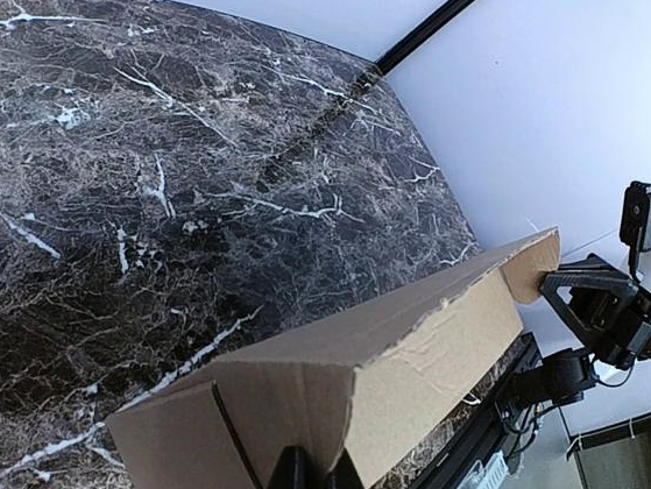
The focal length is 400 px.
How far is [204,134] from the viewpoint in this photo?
41.0 centimetres

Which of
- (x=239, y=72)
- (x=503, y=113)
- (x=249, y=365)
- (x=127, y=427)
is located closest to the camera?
(x=249, y=365)

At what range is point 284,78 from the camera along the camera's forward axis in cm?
57.4

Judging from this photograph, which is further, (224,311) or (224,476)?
(224,311)

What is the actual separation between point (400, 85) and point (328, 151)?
49.9 cm

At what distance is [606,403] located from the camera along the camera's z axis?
0.675 m

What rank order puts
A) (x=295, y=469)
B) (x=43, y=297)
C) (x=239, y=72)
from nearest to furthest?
(x=295, y=469)
(x=43, y=297)
(x=239, y=72)

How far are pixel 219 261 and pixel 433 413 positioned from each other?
0.235m

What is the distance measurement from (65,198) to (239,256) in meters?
0.168

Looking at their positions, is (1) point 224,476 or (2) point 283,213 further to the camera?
(2) point 283,213

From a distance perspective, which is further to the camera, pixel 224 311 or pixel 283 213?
pixel 283 213

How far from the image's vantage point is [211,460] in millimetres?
118

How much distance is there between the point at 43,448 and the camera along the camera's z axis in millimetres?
188

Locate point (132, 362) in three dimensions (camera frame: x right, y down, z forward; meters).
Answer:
(-0.141, 0.086, 0.260)

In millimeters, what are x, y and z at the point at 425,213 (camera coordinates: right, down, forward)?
(171, -53, 669)

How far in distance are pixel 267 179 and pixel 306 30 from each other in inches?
17.45

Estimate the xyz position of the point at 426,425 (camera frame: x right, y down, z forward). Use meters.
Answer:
(0.053, 0.092, 0.186)

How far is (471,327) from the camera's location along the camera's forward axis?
0.764 ft

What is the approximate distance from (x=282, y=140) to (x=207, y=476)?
0.432 m

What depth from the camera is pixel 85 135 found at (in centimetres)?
30.9

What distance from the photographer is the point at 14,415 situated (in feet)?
0.607

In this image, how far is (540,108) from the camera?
0.720 m

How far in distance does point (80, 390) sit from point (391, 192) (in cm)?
51.3
